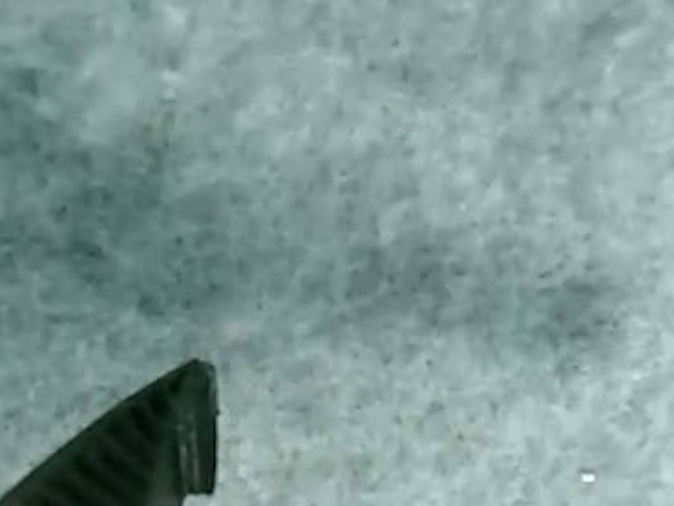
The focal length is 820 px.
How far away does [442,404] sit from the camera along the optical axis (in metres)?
0.136

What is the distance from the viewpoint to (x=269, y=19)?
117 millimetres

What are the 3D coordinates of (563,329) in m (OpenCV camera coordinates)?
(0.036, 0.012, 0.133)

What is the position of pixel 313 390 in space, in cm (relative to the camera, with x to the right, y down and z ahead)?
(-0.4, 2.2, 13.4)

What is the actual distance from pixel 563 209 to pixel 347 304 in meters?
0.036

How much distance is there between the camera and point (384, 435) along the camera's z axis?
13.7 centimetres

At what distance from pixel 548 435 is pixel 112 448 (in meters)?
0.073

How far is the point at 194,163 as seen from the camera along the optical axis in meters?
0.122

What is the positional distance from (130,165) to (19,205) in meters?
0.018

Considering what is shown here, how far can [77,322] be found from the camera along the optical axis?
12.8cm

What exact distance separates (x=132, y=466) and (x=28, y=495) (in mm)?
13

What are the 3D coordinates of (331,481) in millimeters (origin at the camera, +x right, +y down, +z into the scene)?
(-1, 38, 139)

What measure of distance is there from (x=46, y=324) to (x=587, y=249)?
3.34 inches

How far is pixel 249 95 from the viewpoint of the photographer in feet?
0.392

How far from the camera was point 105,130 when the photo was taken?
12.0cm

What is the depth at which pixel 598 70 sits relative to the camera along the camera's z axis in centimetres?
12.1

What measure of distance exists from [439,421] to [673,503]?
1.68 inches

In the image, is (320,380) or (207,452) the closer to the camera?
(207,452)

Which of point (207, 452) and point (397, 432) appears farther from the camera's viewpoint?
point (397, 432)

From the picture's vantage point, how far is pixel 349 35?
0.118 meters
